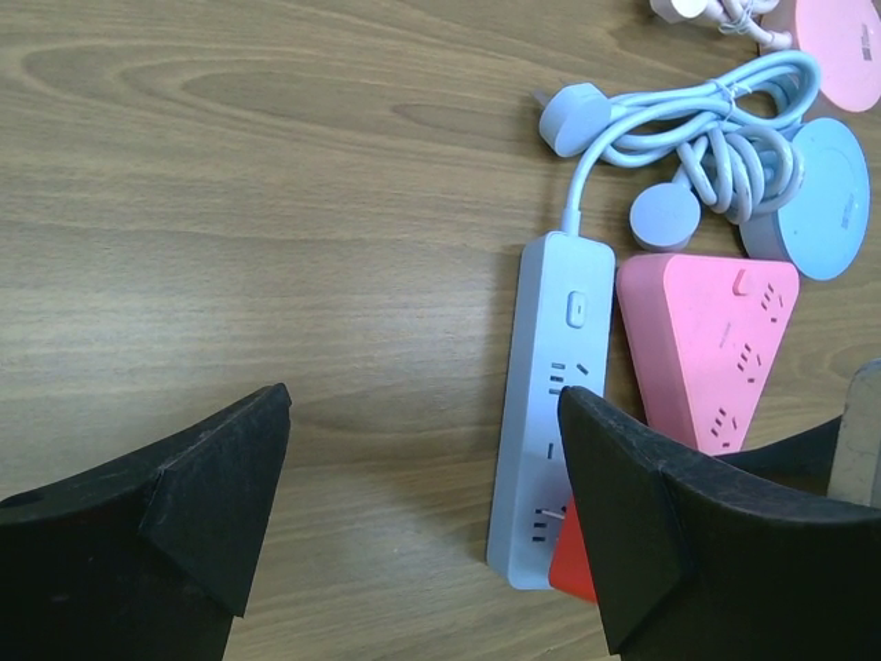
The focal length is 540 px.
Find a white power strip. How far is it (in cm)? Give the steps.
Location: (567, 271)
Edges: (531, 588), (572, 235)
Span in pixels = sqrt((572 - 531)^2 + (588 - 235)^2) = 355 px
Physical span: about 17.1 cm
Depth = focal length * physical span / span in pixels = 540 * 17.1 / 355 = 26.0 cm
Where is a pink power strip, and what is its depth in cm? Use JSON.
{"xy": [705, 317], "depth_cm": 28.2}
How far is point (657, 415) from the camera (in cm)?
29.5
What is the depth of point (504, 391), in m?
0.282
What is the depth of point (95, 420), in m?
0.212
